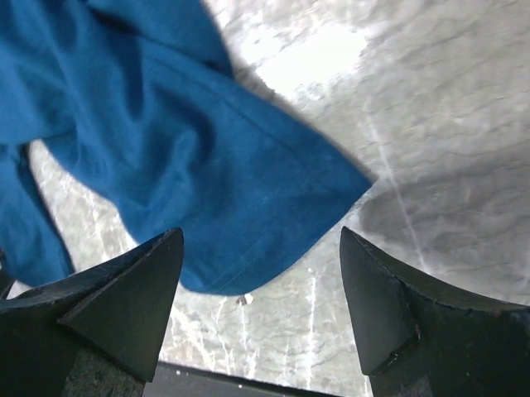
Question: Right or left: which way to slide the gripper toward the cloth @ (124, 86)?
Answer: Left

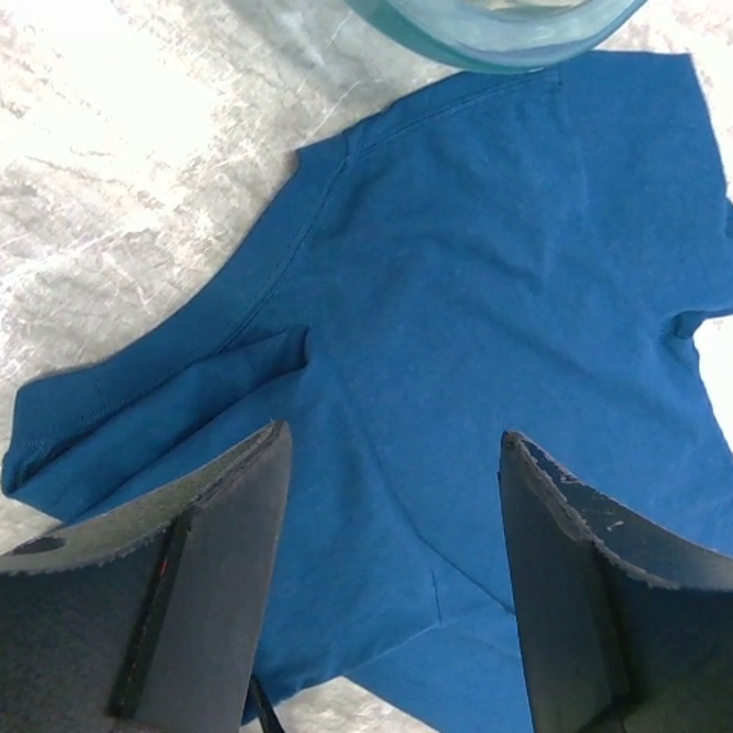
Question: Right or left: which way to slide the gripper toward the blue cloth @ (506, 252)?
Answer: Right

